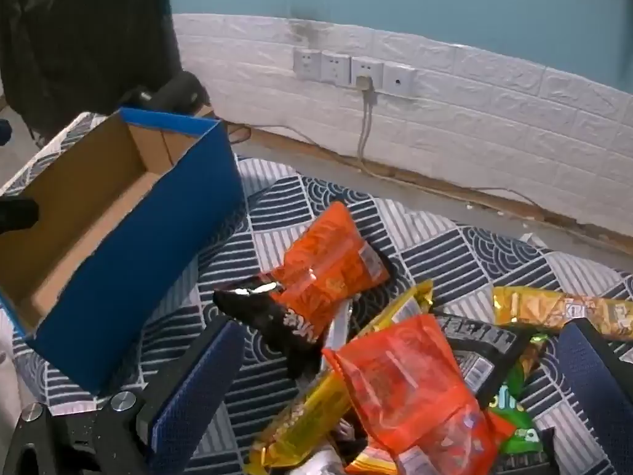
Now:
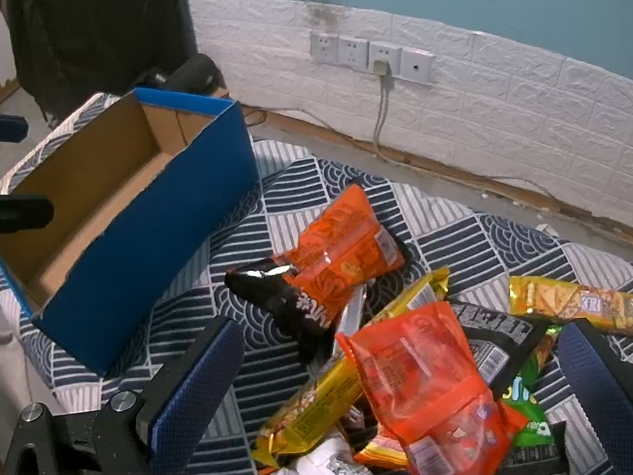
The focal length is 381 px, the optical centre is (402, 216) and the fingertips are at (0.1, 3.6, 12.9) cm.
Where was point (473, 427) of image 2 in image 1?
[461, 436]
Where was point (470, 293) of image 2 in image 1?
[455, 305]
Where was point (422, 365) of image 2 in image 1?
[408, 377]
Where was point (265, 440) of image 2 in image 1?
[257, 454]
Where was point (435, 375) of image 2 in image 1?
[422, 387]
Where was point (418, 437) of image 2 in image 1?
[406, 447]
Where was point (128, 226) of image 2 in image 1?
[117, 245]
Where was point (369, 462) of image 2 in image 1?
[360, 473]
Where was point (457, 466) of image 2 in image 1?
[446, 474]
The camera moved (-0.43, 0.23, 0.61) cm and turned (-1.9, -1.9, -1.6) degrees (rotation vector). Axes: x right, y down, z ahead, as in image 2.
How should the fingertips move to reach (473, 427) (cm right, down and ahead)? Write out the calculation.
In image 1: (461, 436)
Lens distortion: too large to triangulate
Depth: about 22.0 cm
Right of the camera: about 4.7 cm
Down from the camera: about 13.9 cm
From the fingertips = (right, down, depth) - fingertips = (4.7, 13.9, 22.0) - (0.1, 3.6, 12.9) = (4.6, 10.3, 9.1) cm
Would the fingertips close on that exact spot? no
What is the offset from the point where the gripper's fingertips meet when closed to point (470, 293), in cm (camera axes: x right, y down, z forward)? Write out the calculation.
In image 1: (455, 305)
Lens distortion: small
Corrected for the turn = (455, 305) rotated by (1.9, 1.9, 1.6) degrees = (465, 294)
Shift in x = 465 - 470 = -5 px, too small to triangulate
Depth: about 37.5 cm
Right of the camera: about 6.9 cm
Down from the camera: about 7.8 cm
From the fingertips = (right, down, depth) - fingertips = (6.9, 7.8, 37.5) - (0.1, 3.6, 12.9) = (6.8, 4.2, 24.6) cm
Would the fingertips close on that exact spot? no
